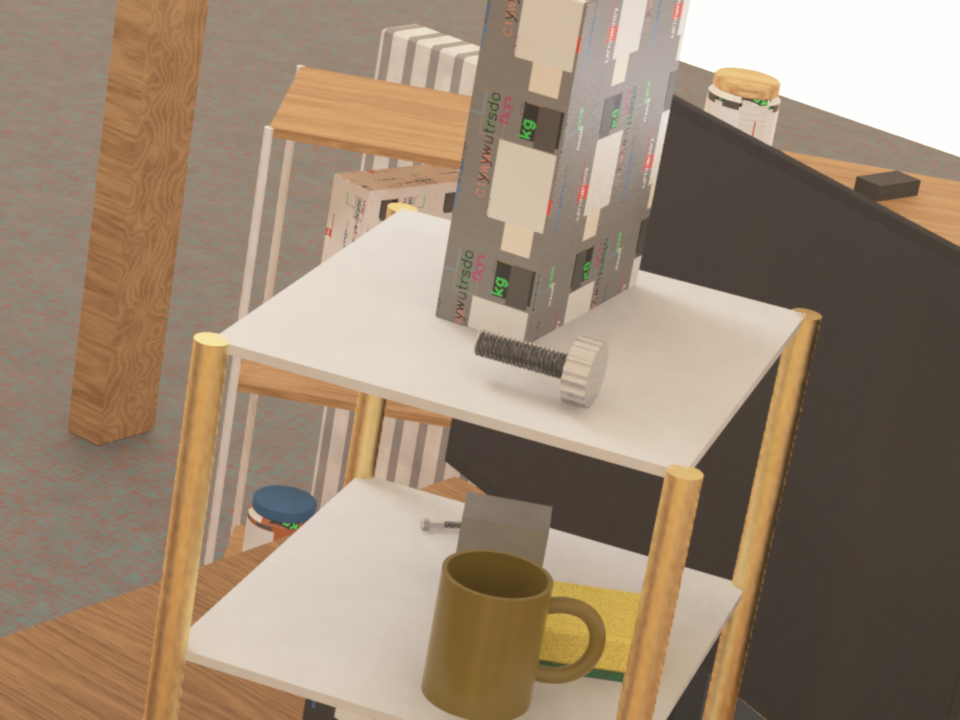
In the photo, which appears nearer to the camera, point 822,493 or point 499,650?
point 499,650

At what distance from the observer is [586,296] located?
163.2 cm

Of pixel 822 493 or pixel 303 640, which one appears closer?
pixel 303 640

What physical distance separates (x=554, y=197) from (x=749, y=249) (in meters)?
0.35

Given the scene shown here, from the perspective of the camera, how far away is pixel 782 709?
6.097 ft

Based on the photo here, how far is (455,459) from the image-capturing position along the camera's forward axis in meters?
2.20

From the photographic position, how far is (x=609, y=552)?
1.79m

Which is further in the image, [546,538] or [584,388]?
[546,538]

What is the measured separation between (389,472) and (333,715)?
6.740 feet

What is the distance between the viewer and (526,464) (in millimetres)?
2108

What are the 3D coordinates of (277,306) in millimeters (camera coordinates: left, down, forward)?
(118, -31, 1564)

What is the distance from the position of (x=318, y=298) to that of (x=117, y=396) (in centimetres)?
255.1

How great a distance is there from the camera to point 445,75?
365.6 cm

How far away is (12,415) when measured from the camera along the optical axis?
163.91 inches

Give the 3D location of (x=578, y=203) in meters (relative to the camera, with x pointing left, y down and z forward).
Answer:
(-0.058, -0.092, 1.574)

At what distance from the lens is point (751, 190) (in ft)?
6.08

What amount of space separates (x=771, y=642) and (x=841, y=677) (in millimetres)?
75
